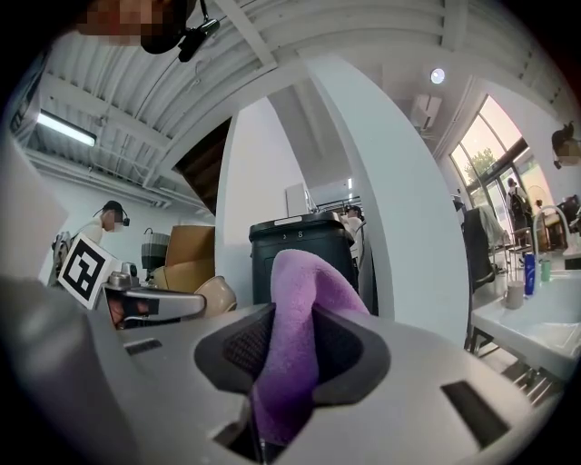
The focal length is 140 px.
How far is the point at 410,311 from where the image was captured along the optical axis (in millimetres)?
219

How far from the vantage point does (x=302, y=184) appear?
5.973 feet

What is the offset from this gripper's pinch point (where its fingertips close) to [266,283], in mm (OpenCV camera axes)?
(-124, 188, 541)

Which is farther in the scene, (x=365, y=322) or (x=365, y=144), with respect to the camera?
(x=365, y=144)

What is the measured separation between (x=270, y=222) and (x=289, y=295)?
55.9 cm

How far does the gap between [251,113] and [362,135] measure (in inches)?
67.42

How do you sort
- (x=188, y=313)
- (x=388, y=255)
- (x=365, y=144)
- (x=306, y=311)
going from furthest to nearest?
(x=365, y=144) → (x=388, y=255) → (x=188, y=313) → (x=306, y=311)

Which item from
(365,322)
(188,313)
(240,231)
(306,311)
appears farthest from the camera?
(240,231)

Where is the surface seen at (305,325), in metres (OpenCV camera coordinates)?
(0.009, 0.066, 0.090)

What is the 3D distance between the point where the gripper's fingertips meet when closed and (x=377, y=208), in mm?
307

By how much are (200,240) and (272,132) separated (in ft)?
6.642

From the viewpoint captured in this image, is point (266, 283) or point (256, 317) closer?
point (256, 317)

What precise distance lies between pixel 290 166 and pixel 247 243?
2.051 m

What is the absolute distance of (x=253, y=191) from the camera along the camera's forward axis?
115.6 cm

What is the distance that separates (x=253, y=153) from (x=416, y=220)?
144.8 cm

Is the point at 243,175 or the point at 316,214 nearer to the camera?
the point at 316,214

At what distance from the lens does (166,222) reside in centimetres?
253.9

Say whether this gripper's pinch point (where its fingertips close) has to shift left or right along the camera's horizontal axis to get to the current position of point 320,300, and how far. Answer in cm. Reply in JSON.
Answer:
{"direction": "right", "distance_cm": 2.8}

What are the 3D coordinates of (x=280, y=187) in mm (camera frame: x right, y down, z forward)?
(-171, -631, 1758)

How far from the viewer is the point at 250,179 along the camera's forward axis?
1129 millimetres

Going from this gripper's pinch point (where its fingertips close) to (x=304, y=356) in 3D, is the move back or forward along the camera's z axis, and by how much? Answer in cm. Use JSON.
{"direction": "back", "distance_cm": 2.3}

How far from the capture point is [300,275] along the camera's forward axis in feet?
0.331

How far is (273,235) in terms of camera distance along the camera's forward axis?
67.6 centimetres

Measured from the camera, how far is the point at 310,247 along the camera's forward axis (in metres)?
0.623

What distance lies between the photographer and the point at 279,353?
84mm

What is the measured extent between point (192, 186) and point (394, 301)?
108.11 inches

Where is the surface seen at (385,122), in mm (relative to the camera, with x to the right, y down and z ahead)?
(281, -344, 298)
